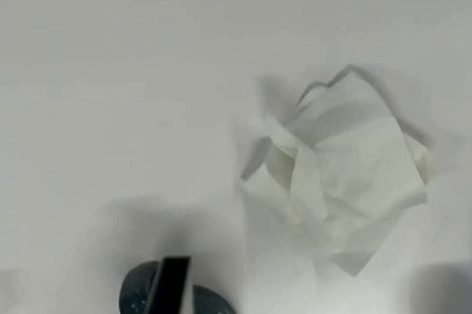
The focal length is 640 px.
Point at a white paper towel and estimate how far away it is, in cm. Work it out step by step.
Pixel: (341, 175)
Edges: (285, 223), (390, 112)
Apparent size = sqrt((390 - 285)^2 + (223 - 112)^2) = 153 px
Physical size: about 12.2 cm
Distance from the camera = focal length * physical size / apparent size = 640 * 12.2 / 153 = 51.0 cm
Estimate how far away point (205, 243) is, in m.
0.542
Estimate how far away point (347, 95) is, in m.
0.489
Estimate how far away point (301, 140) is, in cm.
50.3
